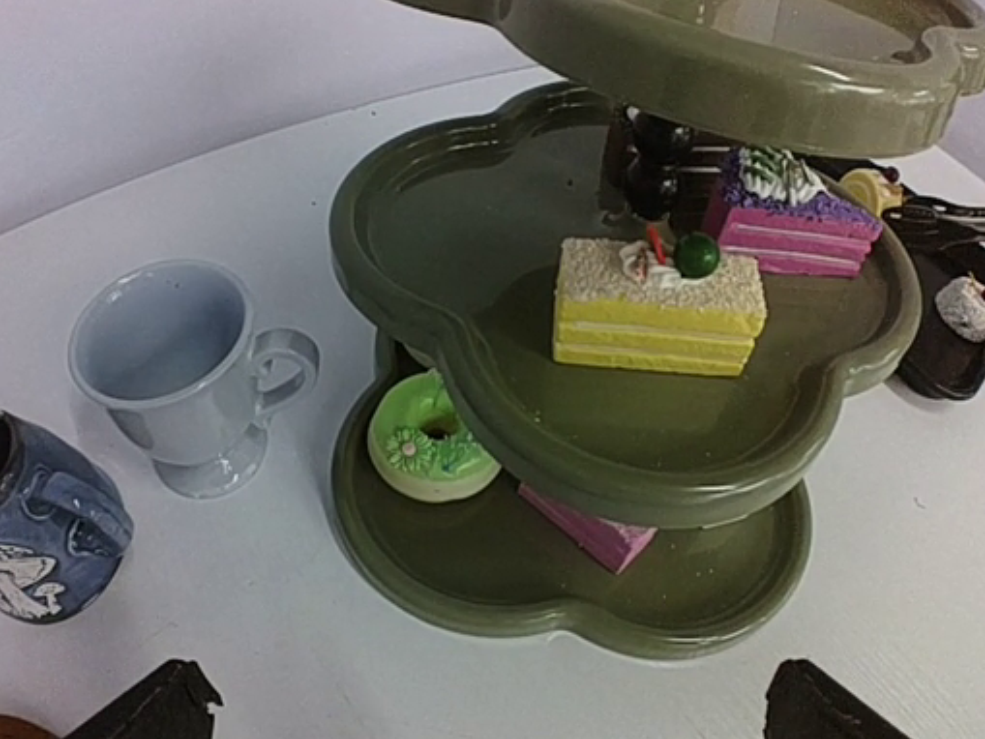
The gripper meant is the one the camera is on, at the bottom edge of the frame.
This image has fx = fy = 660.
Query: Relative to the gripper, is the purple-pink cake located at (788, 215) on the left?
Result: No
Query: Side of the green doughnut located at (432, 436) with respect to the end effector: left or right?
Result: left
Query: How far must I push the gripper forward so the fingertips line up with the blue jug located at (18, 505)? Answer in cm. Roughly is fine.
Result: 11
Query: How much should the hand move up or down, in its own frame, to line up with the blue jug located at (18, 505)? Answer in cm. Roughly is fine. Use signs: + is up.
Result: -6
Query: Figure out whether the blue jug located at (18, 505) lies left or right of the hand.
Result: left
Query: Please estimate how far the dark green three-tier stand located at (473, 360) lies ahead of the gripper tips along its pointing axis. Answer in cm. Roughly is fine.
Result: 12
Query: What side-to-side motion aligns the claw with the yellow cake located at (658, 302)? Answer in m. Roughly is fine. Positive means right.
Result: +0.05
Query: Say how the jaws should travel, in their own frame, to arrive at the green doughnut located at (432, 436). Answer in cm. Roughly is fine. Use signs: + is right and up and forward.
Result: (-3, -8, +22)
